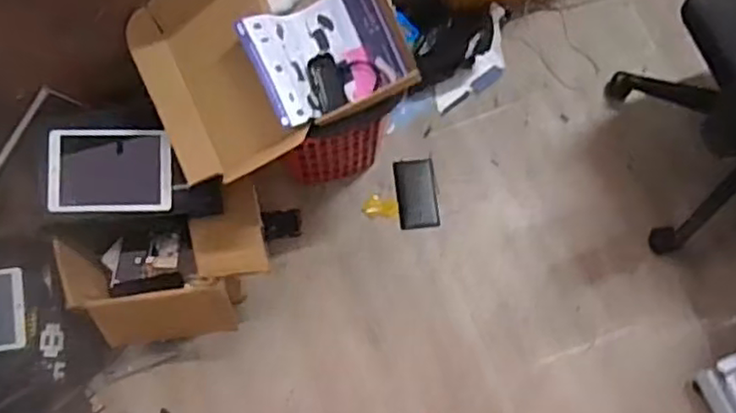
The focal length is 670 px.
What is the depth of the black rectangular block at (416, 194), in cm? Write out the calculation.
Endpoints: (412, 159), (421, 230)
Actual span ≈ 16.7 cm
Span in pixels = √((421 − 412)² + (230 − 159)²) = 72 px
Distance from the camera = focal length × actual span ÷ span in pixels = 670 × 16.7 ÷ 72 = 155.4 cm
